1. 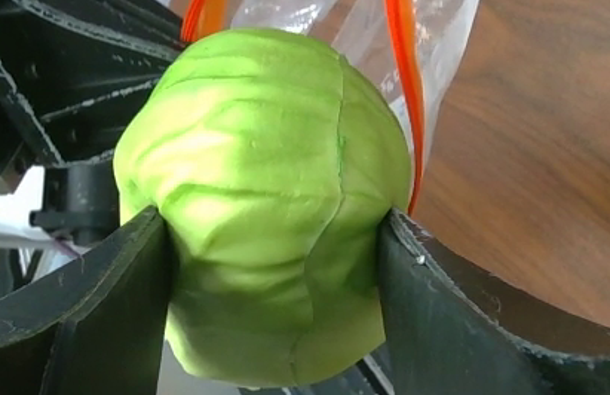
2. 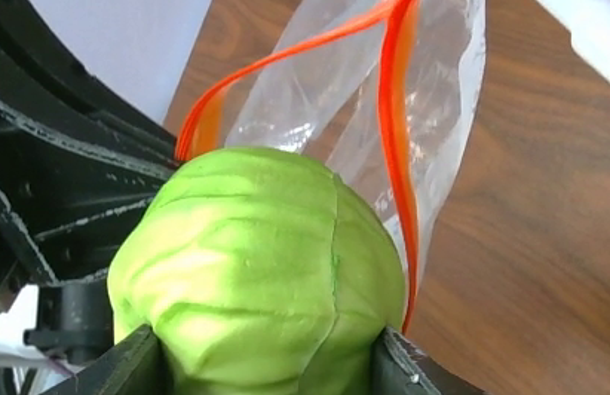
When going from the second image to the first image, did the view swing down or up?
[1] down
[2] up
1
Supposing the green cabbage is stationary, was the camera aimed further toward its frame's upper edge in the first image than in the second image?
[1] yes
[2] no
2
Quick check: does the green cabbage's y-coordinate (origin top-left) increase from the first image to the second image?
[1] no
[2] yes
2
